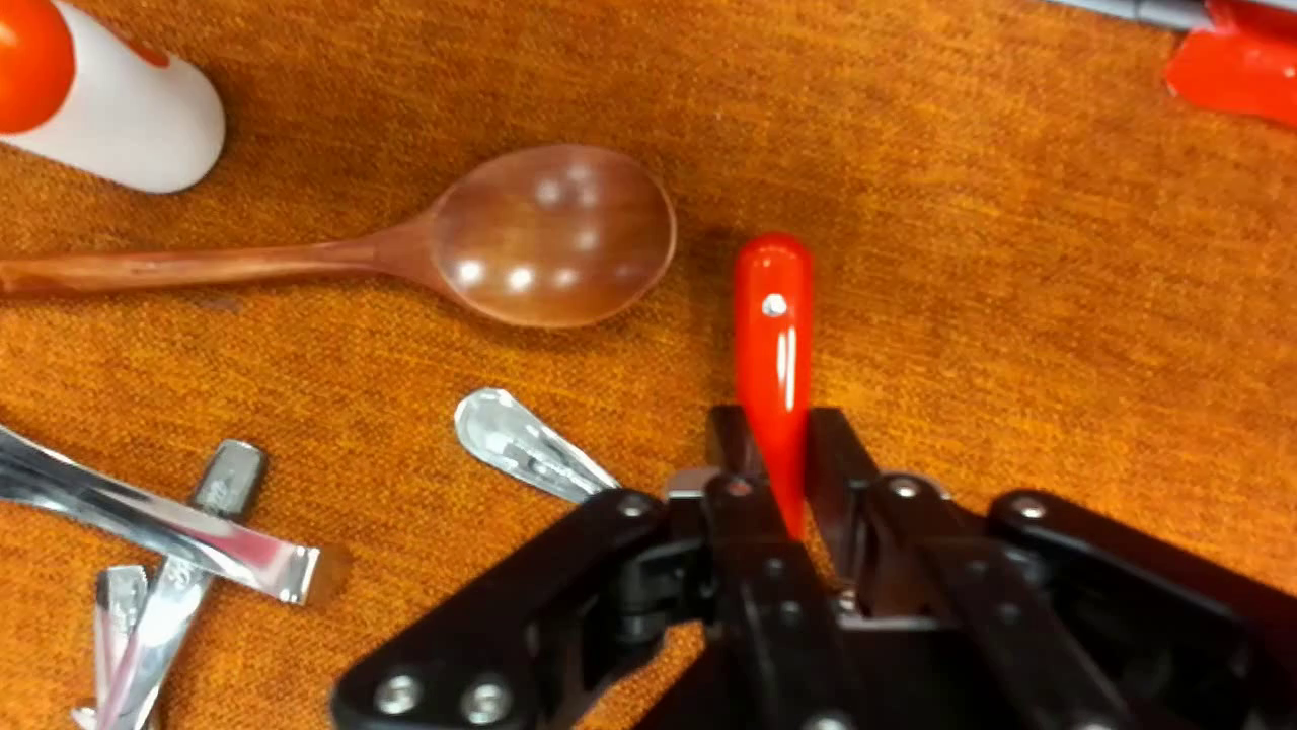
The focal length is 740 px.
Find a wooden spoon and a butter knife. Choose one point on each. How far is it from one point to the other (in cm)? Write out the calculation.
Wooden spoon: pixel (555, 235), depth ≈ 16.1 cm
Butter knife: pixel (772, 323), depth ≈ 16.1 cm
Gap across the image ≈ 5.1 cm
Depth gap = 16.1 - 16.1 = 0.0 cm
Distance = √(gap across the image² + depth gap²) = √(5.1² + 0.0²) = 5.1 cm
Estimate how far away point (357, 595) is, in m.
0.183
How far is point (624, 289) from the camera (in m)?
0.164
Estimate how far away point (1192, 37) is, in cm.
17.1
